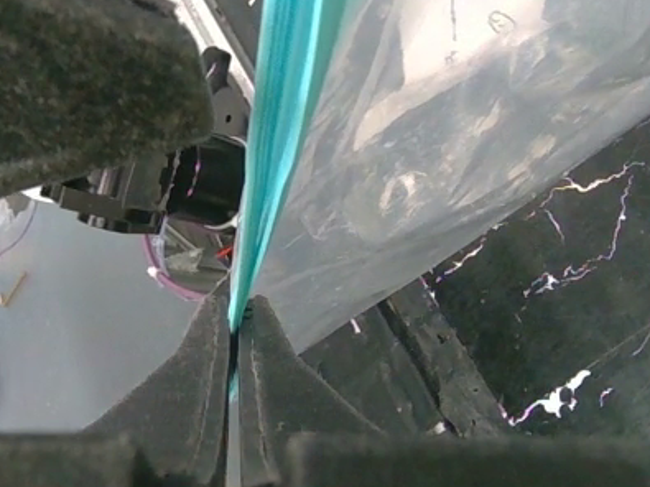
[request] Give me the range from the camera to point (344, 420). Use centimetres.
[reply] 8.5
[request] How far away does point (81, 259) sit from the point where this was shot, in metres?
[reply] 0.651
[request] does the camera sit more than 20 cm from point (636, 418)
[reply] Yes.
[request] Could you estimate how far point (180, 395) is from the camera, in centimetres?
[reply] 9.0
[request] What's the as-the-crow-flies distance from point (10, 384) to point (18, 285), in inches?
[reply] 4.1
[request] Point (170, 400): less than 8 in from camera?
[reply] Yes.
